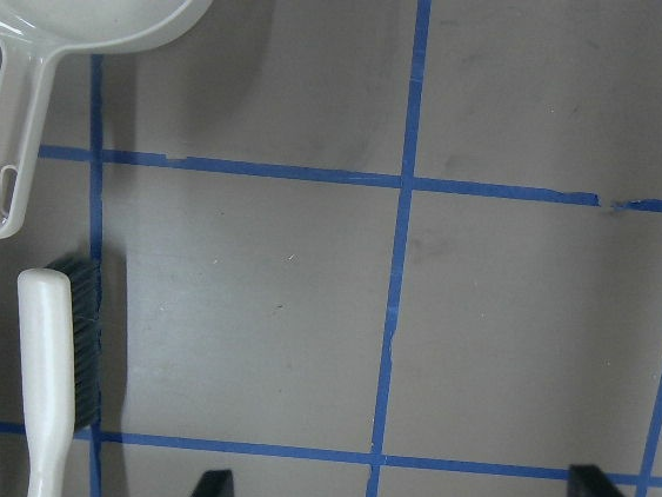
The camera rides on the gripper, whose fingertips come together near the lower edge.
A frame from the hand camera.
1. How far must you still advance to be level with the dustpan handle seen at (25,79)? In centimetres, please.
around 20.0 centimetres
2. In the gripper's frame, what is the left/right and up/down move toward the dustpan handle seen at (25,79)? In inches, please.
left by 8.9 inches, then up by 6.6 inches
